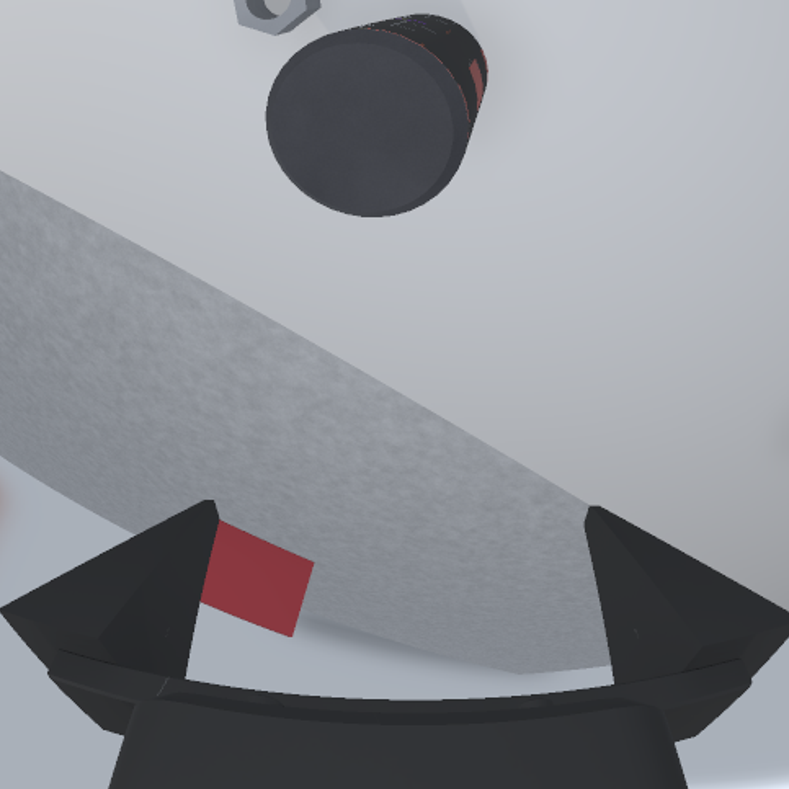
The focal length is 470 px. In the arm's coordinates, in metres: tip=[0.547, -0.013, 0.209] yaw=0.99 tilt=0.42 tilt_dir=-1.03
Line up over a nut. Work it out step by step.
Nut: pixel (262, 15)
Going straight down, the gripper lands at: (480, 164)
Error right in the picture ≈ -0.116 m
Error up in the picture ≈ 0.089 m
Picture right, in the arm's axes = (cos(yaw), sin(yaw)) = (cos(0.99), sin(0.99)) = (0.549, 0.836)
Picture up, in the arm's axes = (-sin(yaw), cos(yaw)) = (-0.836, 0.549)
Move = error right × picture right + error up × picture up = -0.116 × (0.549, 0.836) + 0.089 × (-0.836, 0.549) = (-0.138, -0.048) m
Goal = tip + move = (0.547, -0.013) + (-0.138, -0.048) = (0.409, -0.061) m
Distance to move = √((-0.138)² + (-0.048)²) = 0.146 m
Lined up before moving (within 0.02 m)? 0.146 ≥ 0.02, so no
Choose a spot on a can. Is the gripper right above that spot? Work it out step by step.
Can: pixel (378, 113)
Going straight down, the gripper lands at: (480, 164)
Error right in the picture ≈ -0.027 m
Error up in the picture ≈ 0.059 m
Picture right, in the arm's axes = (cos(yaw), sin(yaw)) = (cos(0.99), sin(0.99)) = (0.549, 0.836)
Picture up, in the arm's axes = (-sin(yaw), cos(yaw)) = (-0.836, 0.549)
Move = error right × picture right + error up × picture up = -0.027 × (0.549, 0.836) + 0.059 × (-0.836, 0.549) = (-0.064, 0.010) m
Goal = tip + move = (0.547, -0.013) + (-0.064, 0.010) = (0.483, -0.003) m
Distance to move = √((-0.064)² + 0.010²) = 0.065 m
Lined up (within 0.02 m)? 0.065 ≥ 0.02, so no
